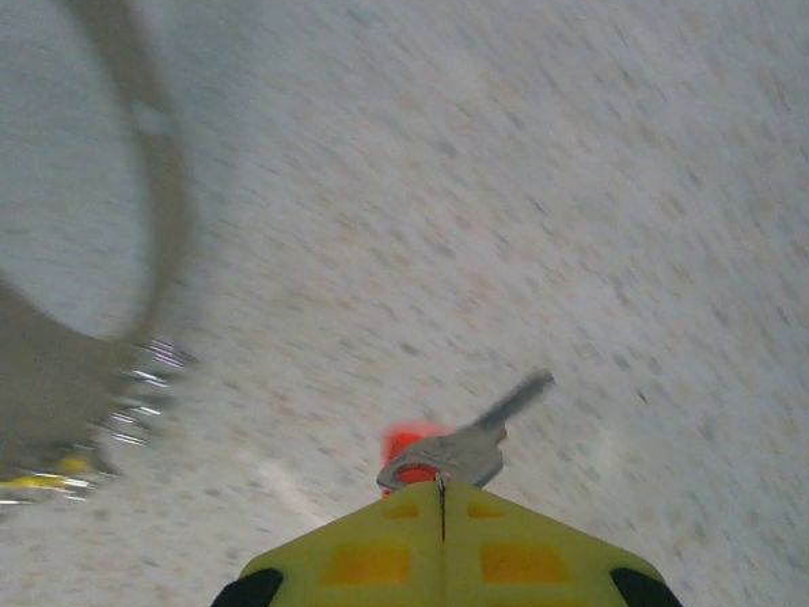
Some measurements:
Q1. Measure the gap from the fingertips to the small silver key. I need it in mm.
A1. 30

